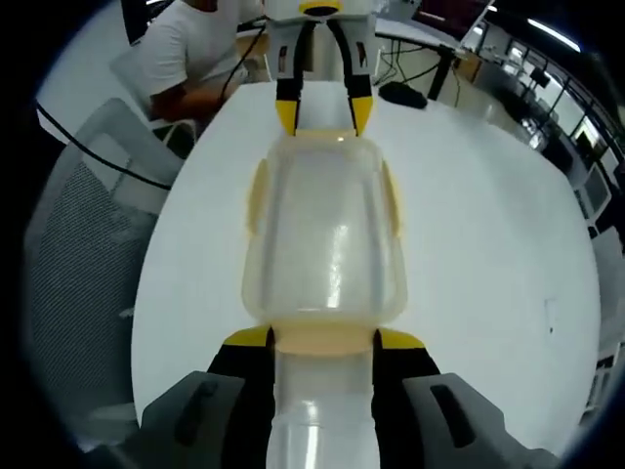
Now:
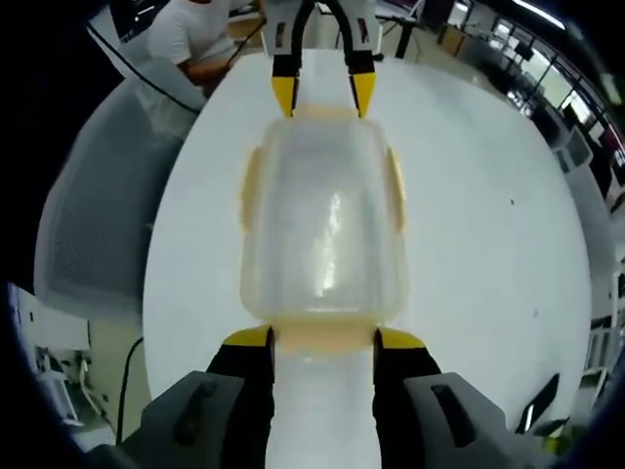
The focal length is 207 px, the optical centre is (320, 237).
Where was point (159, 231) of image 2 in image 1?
[137, 379]
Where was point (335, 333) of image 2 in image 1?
moved
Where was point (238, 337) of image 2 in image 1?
on the gripper
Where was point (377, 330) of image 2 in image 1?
on the gripper
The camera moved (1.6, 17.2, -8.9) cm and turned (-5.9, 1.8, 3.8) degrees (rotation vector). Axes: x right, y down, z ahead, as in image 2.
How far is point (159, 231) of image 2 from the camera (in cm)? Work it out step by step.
Match in image 1: (137, 379)
Lens distortion: too large to triangulate
Depth by eye ≈ 21.9 cm
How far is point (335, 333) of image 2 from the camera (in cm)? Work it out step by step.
Match in image 1: it moved, so can't triangulate
Depth by eye ≈ 11.5 cm
